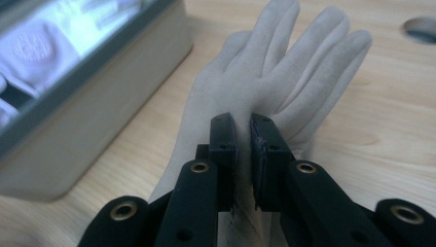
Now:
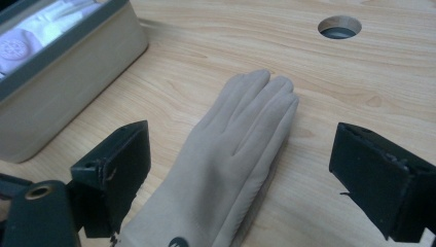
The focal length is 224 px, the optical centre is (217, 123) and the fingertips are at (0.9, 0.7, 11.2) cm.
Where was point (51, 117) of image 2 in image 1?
[92, 140]
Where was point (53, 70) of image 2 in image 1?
[101, 79]
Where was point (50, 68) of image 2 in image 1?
[98, 76]
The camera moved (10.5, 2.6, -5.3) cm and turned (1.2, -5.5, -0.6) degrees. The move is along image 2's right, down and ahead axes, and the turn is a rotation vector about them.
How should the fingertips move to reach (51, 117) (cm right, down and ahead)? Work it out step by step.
Match in image 1: (92, 140)
Lens distortion: small
Corrected for the turn = (92, 140) rotated by (-1.2, 5.5, 0.6) degrees = (118, 143)
Disparity in x = 118 - 51 = 67 px
Pixels from centre = 118 - 217 = -99 px
Depth = (focal length * move right - pixels from centre * move ahead) / disparity = (224 * 10.5 - (-99) * (-5.3)) / 67 = (2352 - 524.7) / 67 = 1827.3 / 67 = 27.3 cm
Right of the camera = (x - centre x) * depth / focal length = (51 - 217) * 27.3 / 224 = -20.2 cm
Down from the camera = (y - centre y) * depth / focal length = (117 - 123) * 27.3 / 224 = -0.7 cm
Offset = (right, down, depth) - fingertips = (-20.2, -0.7, 27.3) - (0.9, 0.7, 11.2) = (-21.1, -1.4, 16.1) cm
If I closed now, would that point be between the fingertips? no
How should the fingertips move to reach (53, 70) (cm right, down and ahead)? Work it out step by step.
Match in image 1: (101, 79)
Lens distortion: small
Corrected for the turn = (101, 79) rotated by (-1.2, 5.5, 0.6) degrees = (128, 85)
Disparity in x = 128 - 53 = 75 px
Pixels from centre = 128 - 217 = -89 px
Depth = (focal length * move right - pixels from centre * move ahead) / disparity = (224 * 10.5 - (-89) * (-5.3)) / 75 = (2352 - 471.7) / 75 = 1880.3 / 75 = 25.1 cm
Right of the camera = (x - centre x) * depth / focal length = (53 - 217) * 25.1 / 224 = -18.4 cm
Down from the camera = (y - centre y) * depth / focal length = (70 - 123) * 25.1 / 224 = -5.9 cm
Offset = (right, down, depth) - fingertips = (-18.4, -5.9, 25.1) - (0.9, 0.7, 11.2) = (-19.3, -6.6, 13.9) cm
If I closed now, would that point be between the fingertips? no
